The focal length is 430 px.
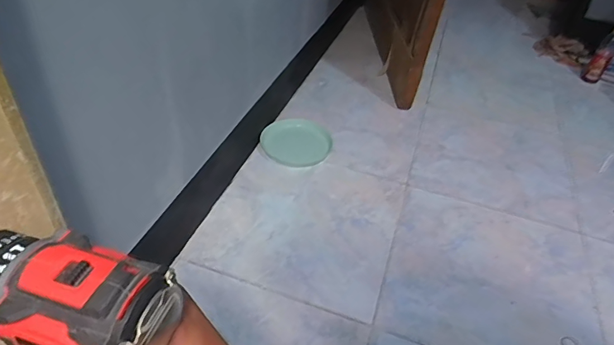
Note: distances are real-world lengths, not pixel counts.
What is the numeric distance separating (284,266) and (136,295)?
2.050ft

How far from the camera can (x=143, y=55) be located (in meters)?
0.55

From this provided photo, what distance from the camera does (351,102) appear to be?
127.6cm

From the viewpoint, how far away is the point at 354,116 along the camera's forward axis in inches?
48.03

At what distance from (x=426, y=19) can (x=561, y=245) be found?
65.6 cm

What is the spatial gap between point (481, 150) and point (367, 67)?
20.24 inches

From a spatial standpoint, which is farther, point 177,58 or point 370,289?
point 370,289

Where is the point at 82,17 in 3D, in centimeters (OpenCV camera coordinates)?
(-23.3, -16.1, 44.3)

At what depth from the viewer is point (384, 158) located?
1.08 meters

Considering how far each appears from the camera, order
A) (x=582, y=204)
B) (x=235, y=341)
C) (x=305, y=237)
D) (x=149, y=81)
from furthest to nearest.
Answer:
(x=582, y=204), (x=305, y=237), (x=235, y=341), (x=149, y=81)

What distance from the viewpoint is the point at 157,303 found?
0.21 metres

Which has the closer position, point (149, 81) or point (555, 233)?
point (149, 81)

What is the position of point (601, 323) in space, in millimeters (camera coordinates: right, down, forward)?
(527, 270, 761)

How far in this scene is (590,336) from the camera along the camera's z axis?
729 millimetres

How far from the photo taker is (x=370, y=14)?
172.2 centimetres

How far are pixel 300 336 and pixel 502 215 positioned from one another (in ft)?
1.73

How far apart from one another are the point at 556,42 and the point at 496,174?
768 millimetres

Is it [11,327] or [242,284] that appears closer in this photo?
[11,327]

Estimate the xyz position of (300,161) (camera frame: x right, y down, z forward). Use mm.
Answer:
(-16, -28, 1056)

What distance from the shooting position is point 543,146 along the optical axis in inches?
45.06

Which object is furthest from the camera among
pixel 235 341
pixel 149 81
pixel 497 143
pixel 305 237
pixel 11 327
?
pixel 497 143

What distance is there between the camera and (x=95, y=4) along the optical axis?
17.95 inches

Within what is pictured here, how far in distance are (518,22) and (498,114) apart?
0.60 m
